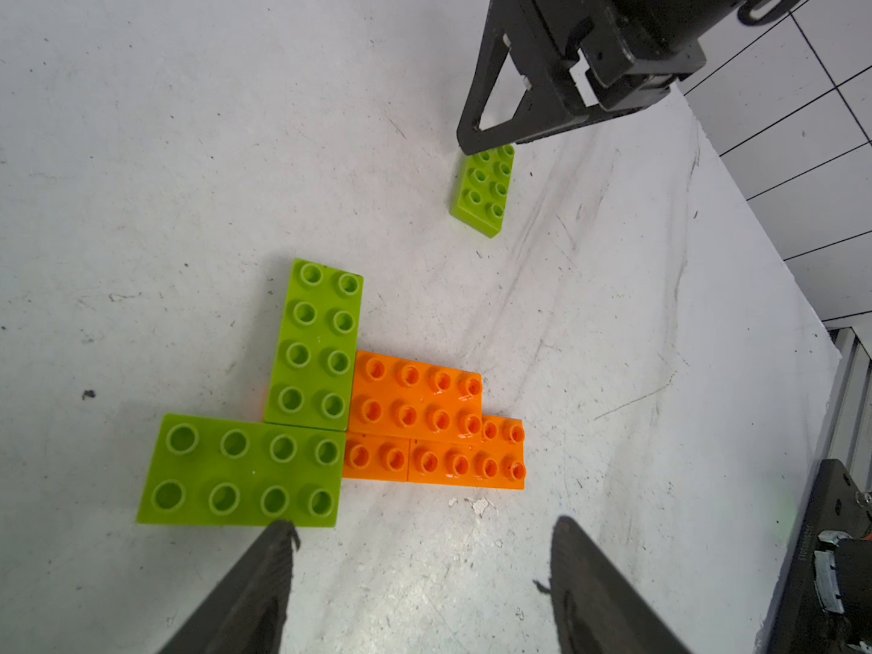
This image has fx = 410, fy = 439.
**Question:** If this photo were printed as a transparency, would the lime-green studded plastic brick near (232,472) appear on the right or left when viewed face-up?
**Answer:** Left

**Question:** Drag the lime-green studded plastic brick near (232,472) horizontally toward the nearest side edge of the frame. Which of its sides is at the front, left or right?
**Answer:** Left

